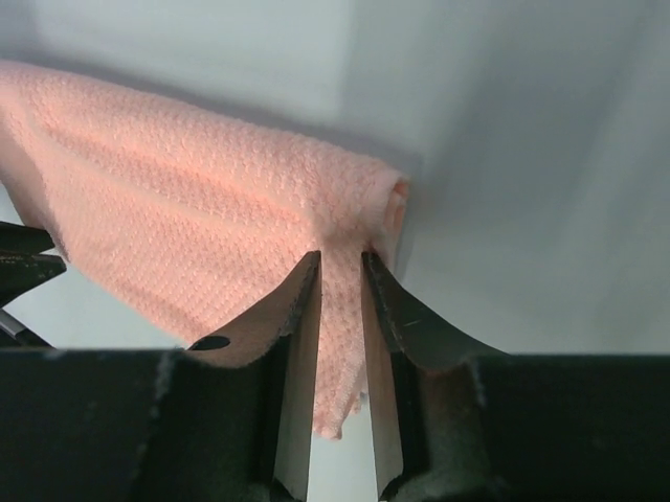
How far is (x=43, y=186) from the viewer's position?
25.6cm

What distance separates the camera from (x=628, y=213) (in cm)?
13.1

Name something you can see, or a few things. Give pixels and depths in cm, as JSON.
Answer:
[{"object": "towel", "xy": [188, 199], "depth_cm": 19.0}]

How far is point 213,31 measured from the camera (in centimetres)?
18.5

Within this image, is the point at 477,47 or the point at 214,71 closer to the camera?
the point at 477,47

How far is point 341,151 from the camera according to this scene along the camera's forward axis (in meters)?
0.156

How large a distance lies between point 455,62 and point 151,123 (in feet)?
0.432

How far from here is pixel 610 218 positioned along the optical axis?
0.438 feet

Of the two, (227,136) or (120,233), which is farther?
(120,233)

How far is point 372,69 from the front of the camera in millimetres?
156

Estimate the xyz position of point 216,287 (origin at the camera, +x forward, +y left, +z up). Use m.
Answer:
(0.201, 0.060, -0.021)

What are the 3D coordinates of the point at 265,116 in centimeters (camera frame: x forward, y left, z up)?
(18.3, 3.3, 5.6)

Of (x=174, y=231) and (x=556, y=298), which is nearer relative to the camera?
(x=556, y=298)

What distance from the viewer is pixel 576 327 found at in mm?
149

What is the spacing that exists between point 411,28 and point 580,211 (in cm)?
8.5

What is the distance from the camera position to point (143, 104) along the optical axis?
19.2 cm

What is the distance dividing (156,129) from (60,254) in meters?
0.162

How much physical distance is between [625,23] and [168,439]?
0.489ft
